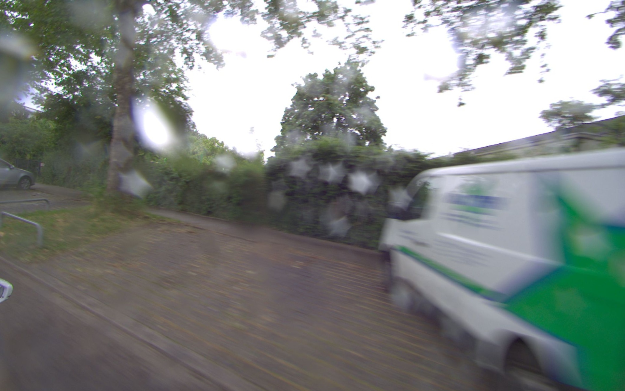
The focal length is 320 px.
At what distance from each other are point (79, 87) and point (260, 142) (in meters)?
14.1

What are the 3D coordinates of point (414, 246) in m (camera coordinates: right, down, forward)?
(1.31, 0.53, 4.21)

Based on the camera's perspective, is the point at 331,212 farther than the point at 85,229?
Yes

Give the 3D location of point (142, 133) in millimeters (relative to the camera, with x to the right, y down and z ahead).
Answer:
(-10084, -3992, 18938)

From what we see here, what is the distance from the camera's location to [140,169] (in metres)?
14.7

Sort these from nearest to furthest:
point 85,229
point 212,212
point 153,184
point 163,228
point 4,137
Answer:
1. point 85,229
2. point 163,228
3. point 212,212
4. point 153,184
5. point 4,137

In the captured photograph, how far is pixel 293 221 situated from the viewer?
10329 millimetres

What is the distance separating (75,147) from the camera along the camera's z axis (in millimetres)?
17920

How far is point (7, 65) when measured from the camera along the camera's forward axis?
15114 mm

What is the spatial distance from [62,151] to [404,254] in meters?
22.7

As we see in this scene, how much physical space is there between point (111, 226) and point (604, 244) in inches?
348

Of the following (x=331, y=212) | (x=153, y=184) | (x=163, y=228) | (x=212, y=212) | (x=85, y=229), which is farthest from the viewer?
(x=153, y=184)

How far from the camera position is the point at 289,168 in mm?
10250

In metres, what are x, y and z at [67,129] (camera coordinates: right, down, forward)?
(-12.59, -3.66, 16.45)

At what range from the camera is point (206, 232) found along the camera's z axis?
29.0 feet

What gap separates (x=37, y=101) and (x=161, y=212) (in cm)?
1105

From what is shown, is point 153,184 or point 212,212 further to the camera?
point 153,184

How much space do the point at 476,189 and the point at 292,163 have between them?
7.63 m

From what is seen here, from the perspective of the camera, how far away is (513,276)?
7.64 feet

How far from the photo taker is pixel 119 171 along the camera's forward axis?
886cm

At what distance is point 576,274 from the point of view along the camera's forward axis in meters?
1.85

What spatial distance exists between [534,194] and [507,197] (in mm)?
286

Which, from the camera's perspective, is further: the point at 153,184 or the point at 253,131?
the point at 253,131
